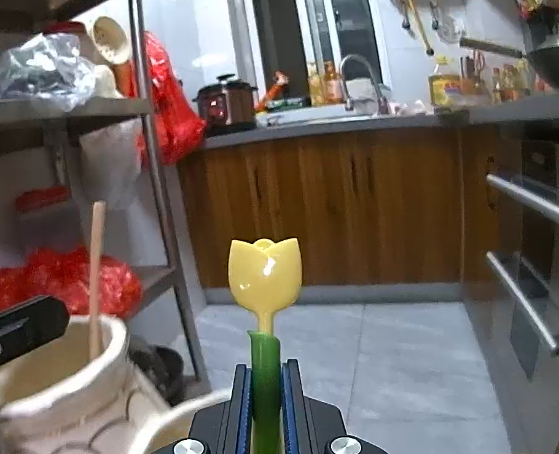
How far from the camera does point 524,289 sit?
0.707 m

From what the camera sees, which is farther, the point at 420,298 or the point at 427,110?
the point at 420,298

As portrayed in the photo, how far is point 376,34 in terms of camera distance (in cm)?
183.7

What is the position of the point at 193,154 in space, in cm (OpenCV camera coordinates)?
(-37.1, -32.4, 161.6)

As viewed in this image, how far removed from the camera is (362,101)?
1.788m

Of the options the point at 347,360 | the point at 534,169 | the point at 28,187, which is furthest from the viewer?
the point at 347,360

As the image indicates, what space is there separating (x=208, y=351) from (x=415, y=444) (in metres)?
0.863

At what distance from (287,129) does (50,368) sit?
1414mm

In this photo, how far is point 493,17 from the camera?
1393 millimetres

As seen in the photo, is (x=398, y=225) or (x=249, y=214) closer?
(x=398, y=225)

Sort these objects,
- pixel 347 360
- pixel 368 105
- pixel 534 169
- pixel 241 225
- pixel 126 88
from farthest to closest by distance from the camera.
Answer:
pixel 368 105 > pixel 241 225 > pixel 347 360 > pixel 126 88 > pixel 534 169

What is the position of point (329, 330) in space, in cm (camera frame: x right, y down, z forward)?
(19.8, 40.2, 143.2)

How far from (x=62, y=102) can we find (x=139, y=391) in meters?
0.601

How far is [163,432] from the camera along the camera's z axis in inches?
5.27

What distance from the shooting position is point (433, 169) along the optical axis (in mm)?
1385

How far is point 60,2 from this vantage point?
2.552 feet

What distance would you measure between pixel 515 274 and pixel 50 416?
942 millimetres

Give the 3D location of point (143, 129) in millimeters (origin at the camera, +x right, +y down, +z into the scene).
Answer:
(-325, -245, 859)

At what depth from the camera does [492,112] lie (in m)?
0.801

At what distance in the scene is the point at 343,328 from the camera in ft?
4.691

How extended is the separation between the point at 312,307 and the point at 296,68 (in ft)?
4.453

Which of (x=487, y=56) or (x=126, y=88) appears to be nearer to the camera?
(x=126, y=88)

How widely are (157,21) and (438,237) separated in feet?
5.219
